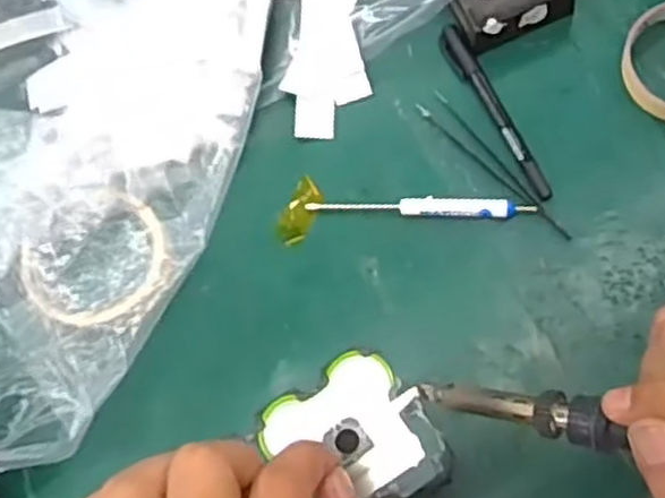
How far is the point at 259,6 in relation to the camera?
1.852 ft

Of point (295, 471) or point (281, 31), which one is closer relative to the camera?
point (295, 471)

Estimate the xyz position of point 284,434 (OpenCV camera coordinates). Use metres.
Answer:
(-0.020, 0.082, 0.373)

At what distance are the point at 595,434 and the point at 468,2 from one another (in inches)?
12.82

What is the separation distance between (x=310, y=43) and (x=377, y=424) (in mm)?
300

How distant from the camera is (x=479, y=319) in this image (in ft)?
1.676

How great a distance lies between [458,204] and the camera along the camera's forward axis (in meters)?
0.527

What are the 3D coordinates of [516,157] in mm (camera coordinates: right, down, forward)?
(120, -59, 527)

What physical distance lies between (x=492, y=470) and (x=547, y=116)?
231 millimetres

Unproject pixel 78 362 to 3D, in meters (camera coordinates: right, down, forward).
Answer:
(-0.144, 0.066, 0.506)

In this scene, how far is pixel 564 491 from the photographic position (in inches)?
18.44

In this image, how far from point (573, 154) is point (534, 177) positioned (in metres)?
0.032

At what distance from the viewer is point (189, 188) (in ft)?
1.757

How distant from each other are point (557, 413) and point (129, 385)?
0.304 m

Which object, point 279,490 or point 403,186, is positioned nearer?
point 279,490

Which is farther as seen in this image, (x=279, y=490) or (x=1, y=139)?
(x=1, y=139)

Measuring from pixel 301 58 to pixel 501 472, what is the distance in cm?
30.2

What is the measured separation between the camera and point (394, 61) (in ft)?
1.845

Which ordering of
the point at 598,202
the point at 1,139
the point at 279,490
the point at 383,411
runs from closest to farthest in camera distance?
the point at 279,490
the point at 383,411
the point at 598,202
the point at 1,139

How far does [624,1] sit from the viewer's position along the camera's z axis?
1.796 feet

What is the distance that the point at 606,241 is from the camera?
0.510m

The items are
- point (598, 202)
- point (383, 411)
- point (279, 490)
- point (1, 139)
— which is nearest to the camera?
point (279, 490)

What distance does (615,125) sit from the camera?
0.529m
